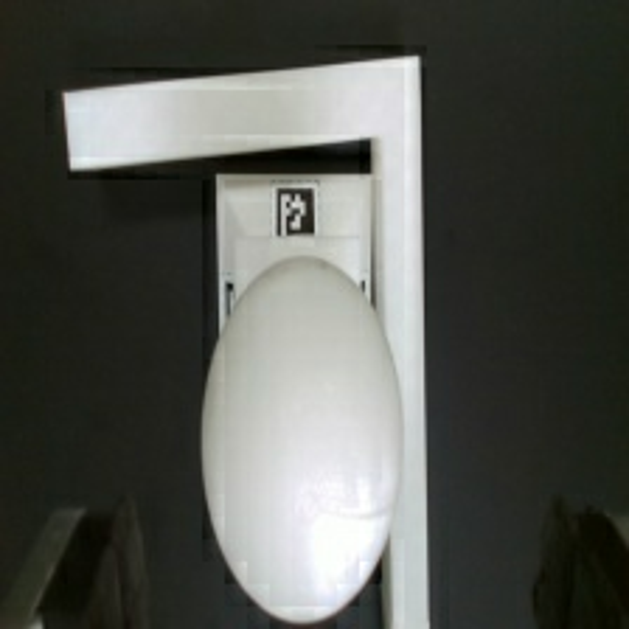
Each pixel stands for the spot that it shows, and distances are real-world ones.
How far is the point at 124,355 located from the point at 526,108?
0.789ft

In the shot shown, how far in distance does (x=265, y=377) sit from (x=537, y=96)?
20.6 centimetres

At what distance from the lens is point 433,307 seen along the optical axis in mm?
260

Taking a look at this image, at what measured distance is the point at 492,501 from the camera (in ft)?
0.902

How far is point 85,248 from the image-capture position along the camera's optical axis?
244mm

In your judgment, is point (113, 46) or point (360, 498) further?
point (113, 46)

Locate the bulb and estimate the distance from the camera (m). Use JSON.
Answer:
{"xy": [299, 436], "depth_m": 0.122}

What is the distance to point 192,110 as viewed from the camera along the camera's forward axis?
215 millimetres

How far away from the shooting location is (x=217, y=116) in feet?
0.705

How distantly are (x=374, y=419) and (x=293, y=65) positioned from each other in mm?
152

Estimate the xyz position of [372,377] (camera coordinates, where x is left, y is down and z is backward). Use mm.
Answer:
(-15, 11, -127)

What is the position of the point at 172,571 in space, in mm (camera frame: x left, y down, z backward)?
(87, 88, -265)

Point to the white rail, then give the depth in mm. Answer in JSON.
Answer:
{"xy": [240, 119], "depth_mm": 215}

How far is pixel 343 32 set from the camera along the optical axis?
24.2 cm

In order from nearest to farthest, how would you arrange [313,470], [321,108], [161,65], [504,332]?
[313,470] < [321,108] < [161,65] < [504,332]

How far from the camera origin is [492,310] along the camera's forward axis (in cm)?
26.2

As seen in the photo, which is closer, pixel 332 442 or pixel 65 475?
pixel 332 442

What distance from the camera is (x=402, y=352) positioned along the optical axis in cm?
23.5

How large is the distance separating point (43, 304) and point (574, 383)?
1.015ft
